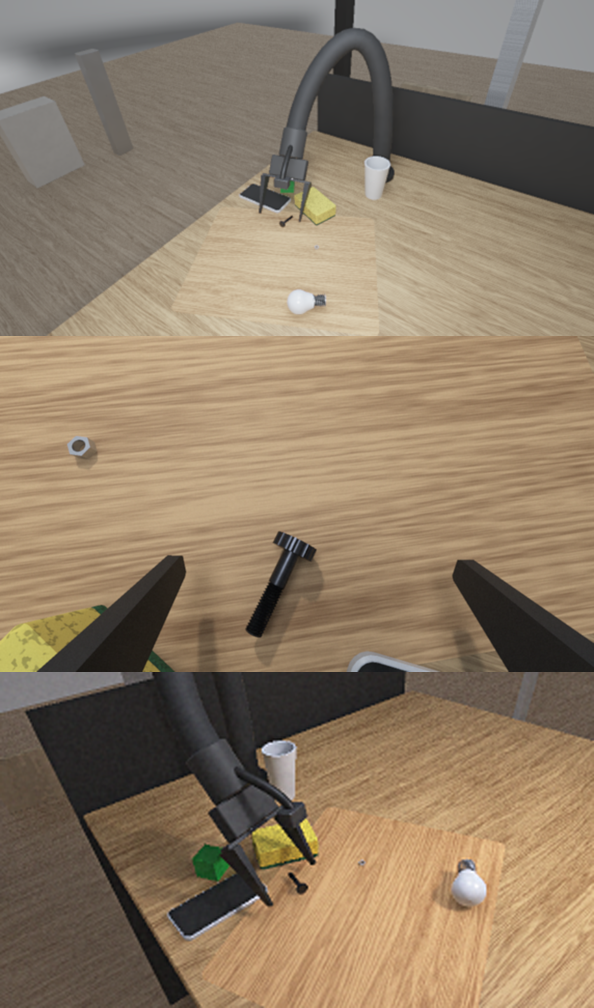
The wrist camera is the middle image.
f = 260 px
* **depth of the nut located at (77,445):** 13 cm
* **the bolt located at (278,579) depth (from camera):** 11 cm
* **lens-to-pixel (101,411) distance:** 14 cm
